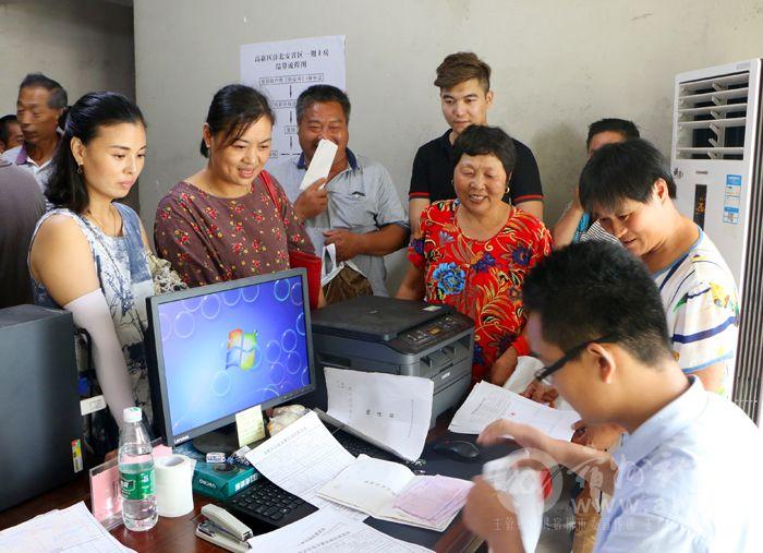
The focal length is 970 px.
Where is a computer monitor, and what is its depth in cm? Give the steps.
Pixel: (227, 353)
Opposite edges: (155, 423), (305, 284)
Size in pixels = √((305 − 155)² + (423 − 284)²) = 205 px
Actual size ≈ 43.8 cm
Depth = focal length × actual size ÷ size in pixels = 970 × 43.8 ÷ 205 = 207.2 cm
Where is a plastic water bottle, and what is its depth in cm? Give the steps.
Pixel: (136, 473)
Opposite edges: (132, 407), (141, 531)
Size in pixels = √((141 − 132)² + (531 − 407)²) = 124 px
Actual size ≈ 23.8 cm
Depth = focal length × actual size ÷ size in pixels = 970 × 23.8 ÷ 124 = 186.2 cm
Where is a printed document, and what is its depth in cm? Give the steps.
Pixel: (397, 493)
Opposite edges: (328, 482), (462, 505)
Size in pixels = √((462 − 328)² + (505 − 482)²) = 136 px
Actual size ≈ 27.7 cm
Depth = focal length × actual size ÷ size in pixels = 970 × 27.7 ÷ 136 = 197.6 cm
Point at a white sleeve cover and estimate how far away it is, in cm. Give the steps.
Pixel: (105, 350)
Opposite edges: (86, 293), (121, 425)
Size in pixels = √((121 − 86)² + (425 − 293)²) = 137 px
Actual size ≈ 29.8 cm
Depth = focal length × actual size ÷ size in pixels = 970 × 29.8 ÷ 137 = 211.0 cm
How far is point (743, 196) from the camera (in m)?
2.774
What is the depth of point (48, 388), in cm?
194.9
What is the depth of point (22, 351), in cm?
190.3
